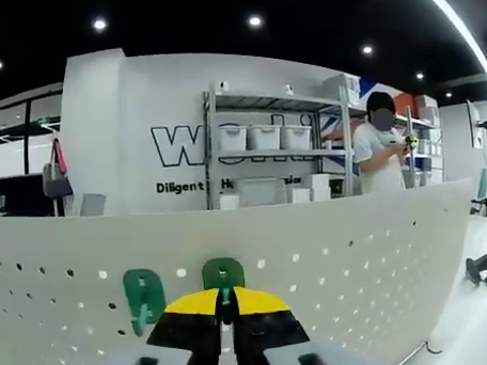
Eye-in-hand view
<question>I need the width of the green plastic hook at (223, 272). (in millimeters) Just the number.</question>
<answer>25</answer>
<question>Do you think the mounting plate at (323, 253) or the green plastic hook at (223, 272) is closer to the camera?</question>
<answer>green plastic hook</answer>
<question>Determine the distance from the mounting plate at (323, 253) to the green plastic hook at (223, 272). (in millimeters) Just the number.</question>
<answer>77</answer>
